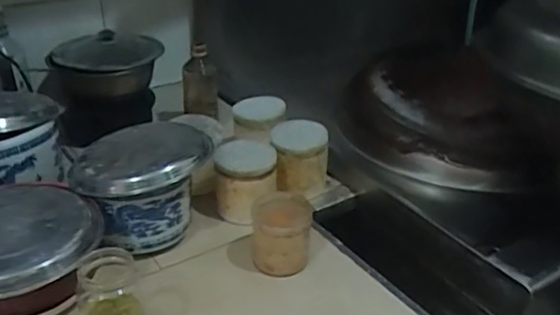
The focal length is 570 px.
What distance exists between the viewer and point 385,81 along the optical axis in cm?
115.6

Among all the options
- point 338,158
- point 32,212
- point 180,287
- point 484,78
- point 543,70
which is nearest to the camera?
point 32,212

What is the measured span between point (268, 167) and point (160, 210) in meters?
0.181

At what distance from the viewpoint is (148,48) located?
1124 millimetres

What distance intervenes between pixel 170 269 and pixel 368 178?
38.6cm

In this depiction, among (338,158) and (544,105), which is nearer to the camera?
(544,105)

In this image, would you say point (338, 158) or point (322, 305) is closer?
point (322, 305)

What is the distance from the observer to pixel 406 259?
0.868 metres

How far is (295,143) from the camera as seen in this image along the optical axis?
945mm

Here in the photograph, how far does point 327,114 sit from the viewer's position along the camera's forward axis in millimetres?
1273

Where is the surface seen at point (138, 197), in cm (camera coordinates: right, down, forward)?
(-18.5, 5.2, 74.7)

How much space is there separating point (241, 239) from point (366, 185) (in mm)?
261

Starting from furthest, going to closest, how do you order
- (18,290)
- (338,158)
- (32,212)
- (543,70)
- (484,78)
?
(484,78) > (338,158) > (543,70) > (32,212) > (18,290)

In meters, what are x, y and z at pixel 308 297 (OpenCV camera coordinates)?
(0.039, 0.191, 0.771)

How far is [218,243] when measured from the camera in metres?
0.858

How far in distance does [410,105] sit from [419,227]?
298mm

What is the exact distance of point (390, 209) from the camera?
93.3cm

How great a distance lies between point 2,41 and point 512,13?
2.837 ft

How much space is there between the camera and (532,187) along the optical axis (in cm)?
102.1

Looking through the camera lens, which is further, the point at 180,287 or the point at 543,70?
the point at 543,70

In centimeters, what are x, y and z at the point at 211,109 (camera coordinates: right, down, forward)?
(-14.0, -9.7, 116.1)

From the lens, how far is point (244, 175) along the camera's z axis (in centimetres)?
85.3
